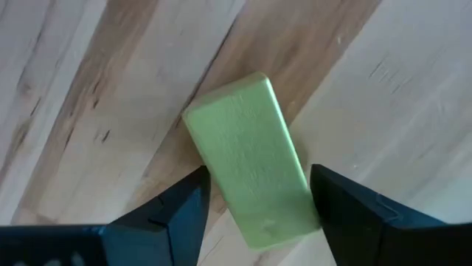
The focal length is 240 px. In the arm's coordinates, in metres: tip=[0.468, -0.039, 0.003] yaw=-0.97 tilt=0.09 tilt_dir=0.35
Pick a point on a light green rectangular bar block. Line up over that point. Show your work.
Light green rectangular bar block: pixel (251, 188)
Going straight down, the gripper lands at: (263, 174)
Gap right in the picture ~ -0.006 m
Gap up in the picture ~ 0.003 m
Picture right, in the arm's axes = (cos(yaw), sin(yaw)) = (cos(-0.97), sin(-0.97)) = (0.565, -0.825)
Picture up, in the arm's axes = (-sin(yaw), cos(yaw)) = (0.825, 0.565)
Move = gap right * picture right + gap up * picture up = -0.006 * (0.565, -0.825) + 0.003 * (0.825, 0.565) = (-0.001, 0.007) m
Goal = tip + move = (0.468, -0.039) + (-0.001, 0.007) = (0.467, -0.032) m
Length of the move = sqrt((-0.001)**2 + 0.007**2) = 0.007 m
Lined up before moving (within 0.02 m)? 0.007 < 0.02, so yes
